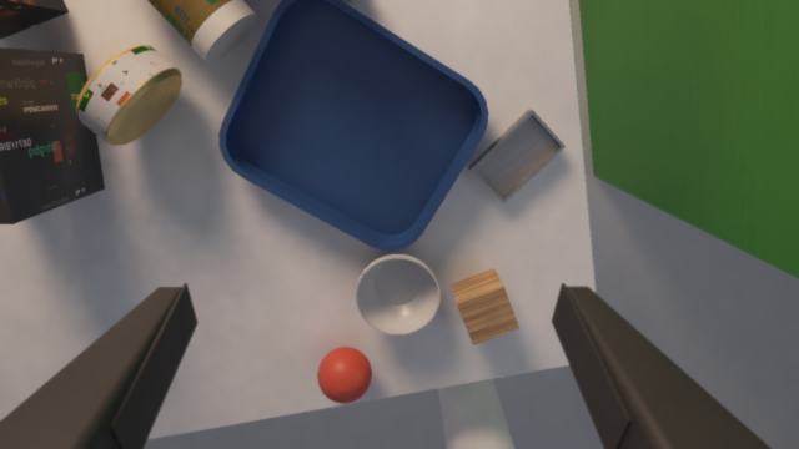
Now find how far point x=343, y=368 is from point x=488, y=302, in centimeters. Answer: 15.7 cm
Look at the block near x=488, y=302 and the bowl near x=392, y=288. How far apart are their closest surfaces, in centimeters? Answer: 1.5 cm
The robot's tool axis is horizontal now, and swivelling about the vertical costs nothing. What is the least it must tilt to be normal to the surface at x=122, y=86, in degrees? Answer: 68°
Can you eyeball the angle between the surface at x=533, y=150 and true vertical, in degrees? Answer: 90°
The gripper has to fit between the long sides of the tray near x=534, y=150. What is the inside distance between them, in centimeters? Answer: 4.2 cm
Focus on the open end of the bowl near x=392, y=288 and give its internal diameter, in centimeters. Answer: 8.0 cm
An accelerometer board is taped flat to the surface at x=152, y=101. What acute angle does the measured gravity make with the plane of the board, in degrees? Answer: 0°
